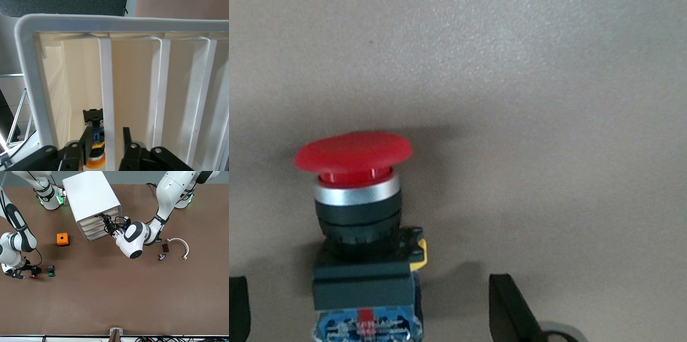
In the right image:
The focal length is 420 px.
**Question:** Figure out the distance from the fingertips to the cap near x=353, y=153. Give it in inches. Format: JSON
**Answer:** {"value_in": 2.3}

